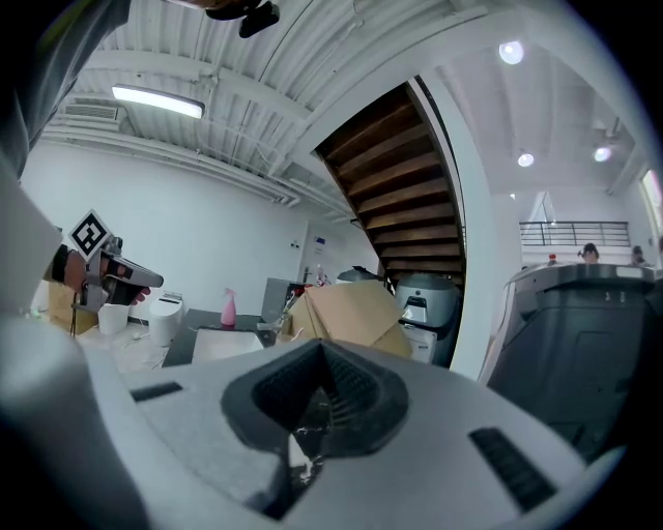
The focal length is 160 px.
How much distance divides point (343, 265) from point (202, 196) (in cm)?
321.3

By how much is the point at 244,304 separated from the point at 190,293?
35.86 inches

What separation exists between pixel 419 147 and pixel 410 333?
61.87 inches

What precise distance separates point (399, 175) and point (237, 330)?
6.230 ft

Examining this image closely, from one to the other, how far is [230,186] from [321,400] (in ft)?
9.868

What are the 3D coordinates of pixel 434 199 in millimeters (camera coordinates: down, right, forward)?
(-687, 1191, 1378)

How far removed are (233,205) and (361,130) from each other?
2.196 meters

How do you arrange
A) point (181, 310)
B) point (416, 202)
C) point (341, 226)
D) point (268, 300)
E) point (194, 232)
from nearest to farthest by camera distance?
point (268, 300)
point (416, 202)
point (181, 310)
point (194, 232)
point (341, 226)

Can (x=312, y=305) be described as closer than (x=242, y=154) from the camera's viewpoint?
Yes

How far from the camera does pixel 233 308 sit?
80.5cm

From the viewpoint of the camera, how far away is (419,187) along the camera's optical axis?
140.8 cm

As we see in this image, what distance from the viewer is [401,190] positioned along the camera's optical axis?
158.2cm

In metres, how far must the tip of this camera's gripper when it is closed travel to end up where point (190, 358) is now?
0.579

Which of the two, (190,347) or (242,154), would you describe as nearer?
(190,347)

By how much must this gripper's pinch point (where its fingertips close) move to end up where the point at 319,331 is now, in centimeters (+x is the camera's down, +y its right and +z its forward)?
(17.5, -0.1, 39.6)

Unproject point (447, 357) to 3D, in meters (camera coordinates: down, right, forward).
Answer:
(0.753, 1.005, 0.949)

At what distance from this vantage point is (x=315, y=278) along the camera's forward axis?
3347mm

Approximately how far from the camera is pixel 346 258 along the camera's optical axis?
12.688 ft

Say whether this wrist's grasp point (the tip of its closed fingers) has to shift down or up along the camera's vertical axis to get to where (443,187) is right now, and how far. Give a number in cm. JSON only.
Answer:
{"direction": "up", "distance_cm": 78.7}

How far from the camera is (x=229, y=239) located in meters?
2.333

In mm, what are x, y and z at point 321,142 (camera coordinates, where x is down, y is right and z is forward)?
(-1440, -3, 1575)

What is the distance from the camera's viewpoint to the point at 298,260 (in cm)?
309.5

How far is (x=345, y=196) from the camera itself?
200.2 centimetres

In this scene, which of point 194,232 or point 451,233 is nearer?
point 451,233

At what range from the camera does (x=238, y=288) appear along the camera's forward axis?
242.9 cm

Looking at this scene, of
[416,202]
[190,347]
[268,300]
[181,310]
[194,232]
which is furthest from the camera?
[194,232]

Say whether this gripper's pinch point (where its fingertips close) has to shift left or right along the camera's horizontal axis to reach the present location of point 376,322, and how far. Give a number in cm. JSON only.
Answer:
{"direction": "right", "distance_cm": 22.2}
